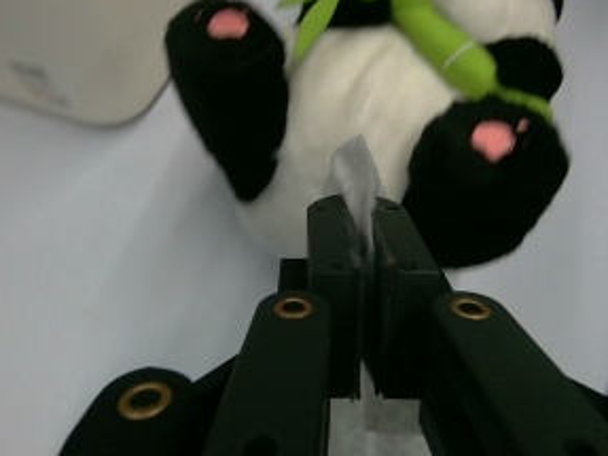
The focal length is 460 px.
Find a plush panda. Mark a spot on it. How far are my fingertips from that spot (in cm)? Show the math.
Where the fingertips would meet: at (350, 231), depth ≈ 11.4 cm
Plush panda: at (469, 153), depth ≈ 14.9 cm
Ahead = object depth - fingertip depth = 14.9 - 11.4 = 3.5 cm
Right of the fingertips ≈ 4.1 cm
Down from the fingertips ≈ -2.3 cm
Straight-line distance = √(ahead² + right² + down²) = √(3.5² + 4.1² + (-2.3)²) = 5.9 cm
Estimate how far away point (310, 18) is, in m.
0.18
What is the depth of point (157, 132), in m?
0.30
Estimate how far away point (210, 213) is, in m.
0.28
